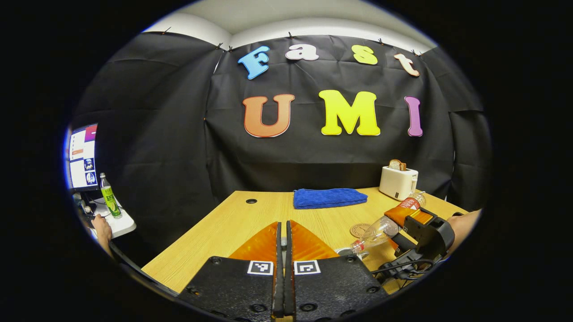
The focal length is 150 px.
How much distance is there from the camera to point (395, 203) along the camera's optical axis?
48.0 cm

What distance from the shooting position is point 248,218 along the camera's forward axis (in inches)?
18.21

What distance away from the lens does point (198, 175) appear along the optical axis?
2.421ft

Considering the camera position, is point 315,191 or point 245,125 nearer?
point 315,191

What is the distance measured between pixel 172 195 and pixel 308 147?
2.624 ft

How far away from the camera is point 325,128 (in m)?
0.71

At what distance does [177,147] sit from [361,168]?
1.00 meters

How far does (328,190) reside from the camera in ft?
2.19

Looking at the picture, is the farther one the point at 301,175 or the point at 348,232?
the point at 301,175

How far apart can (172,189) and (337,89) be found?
1.11 m

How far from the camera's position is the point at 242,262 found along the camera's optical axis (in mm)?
65

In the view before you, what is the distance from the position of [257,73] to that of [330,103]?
21.25 inches

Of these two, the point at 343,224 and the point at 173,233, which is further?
the point at 173,233

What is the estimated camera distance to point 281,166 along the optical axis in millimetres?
749

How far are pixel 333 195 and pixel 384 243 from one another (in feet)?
1.16

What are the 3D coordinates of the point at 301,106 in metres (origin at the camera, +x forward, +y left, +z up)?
(0.724, -0.096, 0.356)

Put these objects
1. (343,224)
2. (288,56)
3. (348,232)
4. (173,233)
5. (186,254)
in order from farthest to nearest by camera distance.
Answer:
(288,56), (173,233), (343,224), (348,232), (186,254)

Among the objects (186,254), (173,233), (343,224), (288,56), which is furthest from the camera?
(288,56)

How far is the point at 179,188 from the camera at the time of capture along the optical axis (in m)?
0.63

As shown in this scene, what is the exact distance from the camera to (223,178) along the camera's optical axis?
2.696 feet

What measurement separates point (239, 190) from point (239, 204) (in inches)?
9.80

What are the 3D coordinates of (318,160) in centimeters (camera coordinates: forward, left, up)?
(71.6, -17.6, 2.0)

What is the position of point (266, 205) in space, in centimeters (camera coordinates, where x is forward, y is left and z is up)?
(58.4, 7.6, -20.5)
